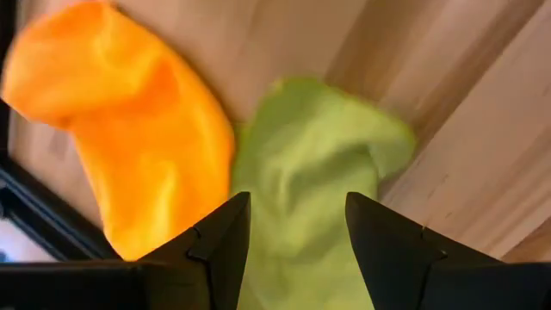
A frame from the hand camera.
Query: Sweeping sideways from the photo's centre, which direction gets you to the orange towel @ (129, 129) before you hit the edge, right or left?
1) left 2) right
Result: 1) left
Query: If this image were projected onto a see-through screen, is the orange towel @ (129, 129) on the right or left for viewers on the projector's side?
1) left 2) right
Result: 1) left
